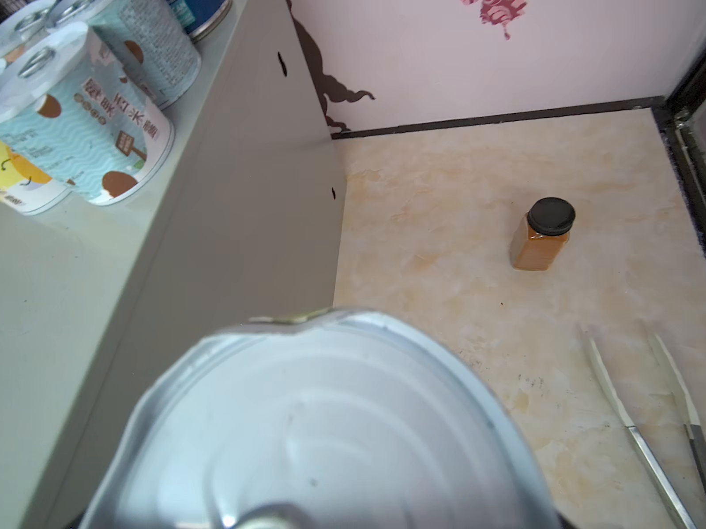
Comparing the spot at pixel (669, 488) with the spot at pixel (61, 374), the object at greater depth is the spot at pixel (669, 488).
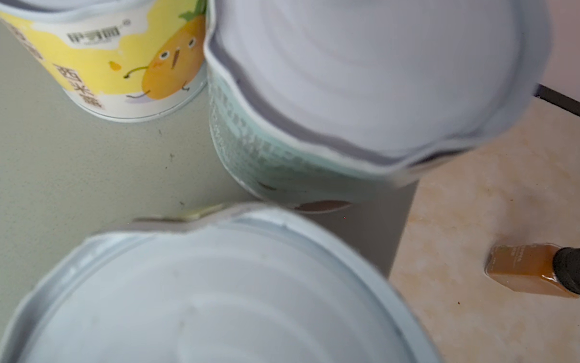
Comparing the spot at pixel (70, 16) with the spot at pixel (471, 208), the object at greater depth is the spot at pixel (471, 208).
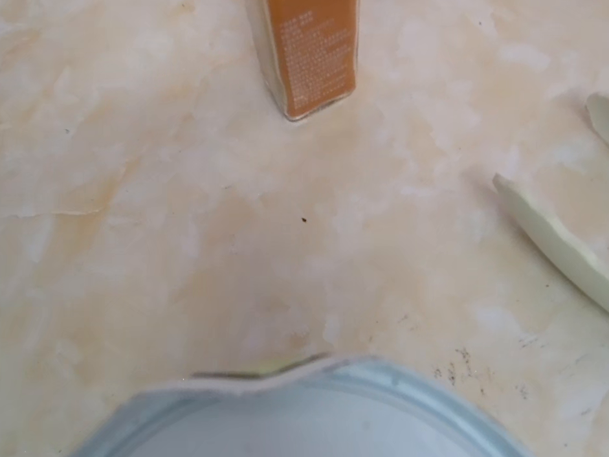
Comparing the spot at pixel (195, 57) with the spot at pixel (28, 377), the object at greater depth is the spot at pixel (195, 57).
